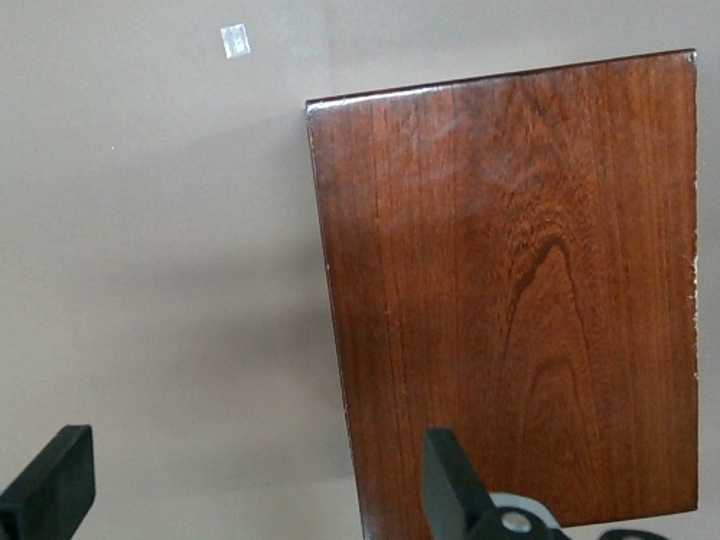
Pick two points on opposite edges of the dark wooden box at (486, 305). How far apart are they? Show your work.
True size ≈ 25.6 cm
Endpoints: (333, 325), (696, 279)
Size in pixels = √((696 − 333)² + (325 − 279)²) = 366 px
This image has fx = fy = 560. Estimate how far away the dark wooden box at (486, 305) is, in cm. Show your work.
Depth = focal length × true size / size in pixels = 560 × 25.6 / 366 = 39.2 cm
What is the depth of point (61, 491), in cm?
13.1
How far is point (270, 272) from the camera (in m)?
0.60
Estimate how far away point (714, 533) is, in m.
0.66
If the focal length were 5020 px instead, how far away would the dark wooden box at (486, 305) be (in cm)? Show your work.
Depth = focal length × true size / size in pixels = 5020 × 25.6 / 366 = 351.1 cm
